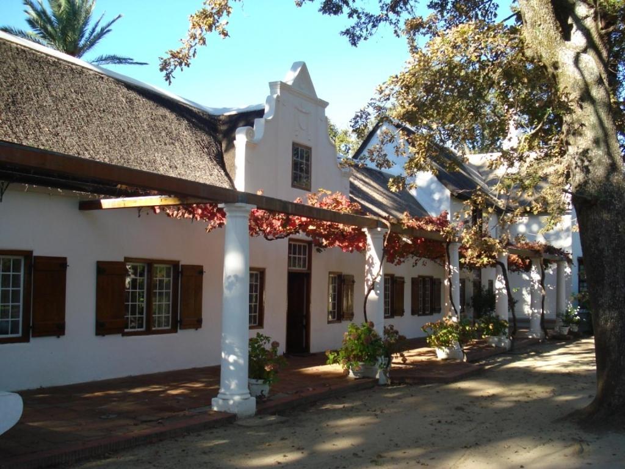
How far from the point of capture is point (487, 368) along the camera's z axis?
45.9 ft

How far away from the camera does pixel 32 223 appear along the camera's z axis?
9312mm

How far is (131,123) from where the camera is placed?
11.3m

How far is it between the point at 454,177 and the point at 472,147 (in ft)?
43.8

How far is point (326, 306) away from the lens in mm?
15172

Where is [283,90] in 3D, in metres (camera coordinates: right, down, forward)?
(-0.62, -3.10, 13.73)

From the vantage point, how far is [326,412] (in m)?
8.98

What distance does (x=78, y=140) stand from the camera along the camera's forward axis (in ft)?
32.7

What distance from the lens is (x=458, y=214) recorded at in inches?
481

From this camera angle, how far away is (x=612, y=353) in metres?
7.89

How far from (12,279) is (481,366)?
31.8 feet

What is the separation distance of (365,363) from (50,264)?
5.50 metres

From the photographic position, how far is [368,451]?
6.93 meters

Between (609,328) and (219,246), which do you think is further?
(219,246)

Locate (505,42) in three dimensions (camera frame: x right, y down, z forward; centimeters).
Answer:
(298, -297, 988)

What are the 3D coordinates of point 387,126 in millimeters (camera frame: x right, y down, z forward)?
(2792, -4045, 23812)

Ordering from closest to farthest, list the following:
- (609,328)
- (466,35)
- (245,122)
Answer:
(609,328)
(466,35)
(245,122)

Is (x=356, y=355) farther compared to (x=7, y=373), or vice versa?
(x=356, y=355)

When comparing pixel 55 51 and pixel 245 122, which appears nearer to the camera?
pixel 55 51

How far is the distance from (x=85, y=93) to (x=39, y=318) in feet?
13.2

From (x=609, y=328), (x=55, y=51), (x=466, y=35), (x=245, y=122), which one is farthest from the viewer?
(x=245, y=122)

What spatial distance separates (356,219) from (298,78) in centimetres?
456

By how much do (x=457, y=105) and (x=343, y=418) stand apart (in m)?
5.36
